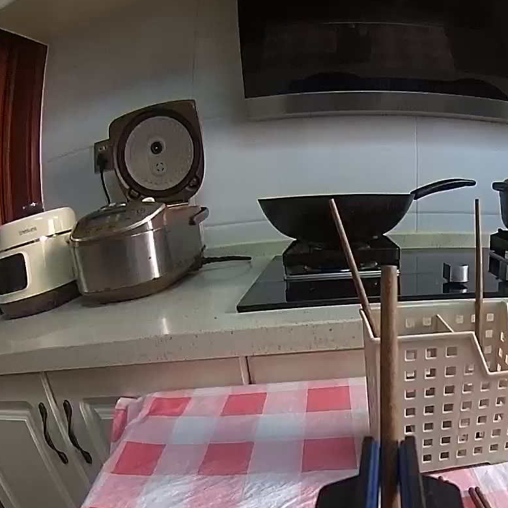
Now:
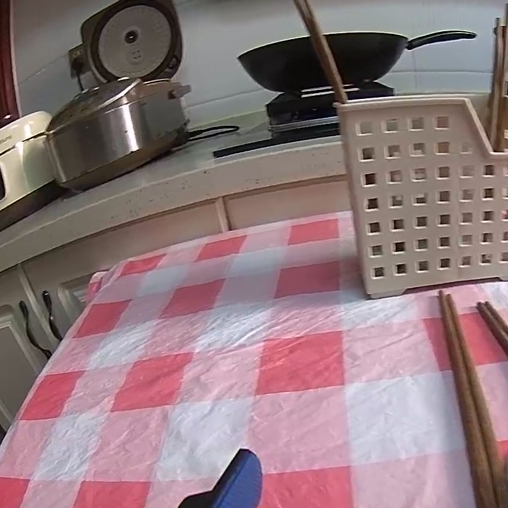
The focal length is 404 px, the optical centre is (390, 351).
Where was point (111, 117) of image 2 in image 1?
[136, 241]
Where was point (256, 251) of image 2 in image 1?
[277, 413]
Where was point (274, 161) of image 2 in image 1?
[294, 331]
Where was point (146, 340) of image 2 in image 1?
[189, 495]
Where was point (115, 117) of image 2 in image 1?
[140, 242]
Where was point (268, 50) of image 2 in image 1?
[286, 201]
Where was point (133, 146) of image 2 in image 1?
[155, 273]
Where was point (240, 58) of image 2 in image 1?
[260, 202]
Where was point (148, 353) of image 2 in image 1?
out of view
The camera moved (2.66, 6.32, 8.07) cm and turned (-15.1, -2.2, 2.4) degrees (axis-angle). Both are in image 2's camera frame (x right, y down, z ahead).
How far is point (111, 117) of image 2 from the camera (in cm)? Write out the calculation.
Same point in image 1: (136, 241)
Lens distortion: too large to triangulate
Estimated depth ≈ 48.9 cm
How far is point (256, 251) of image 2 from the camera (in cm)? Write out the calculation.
Same point in image 1: (277, 413)
Lens distortion: too large to triangulate
Estimated depth ≈ 41.5 cm
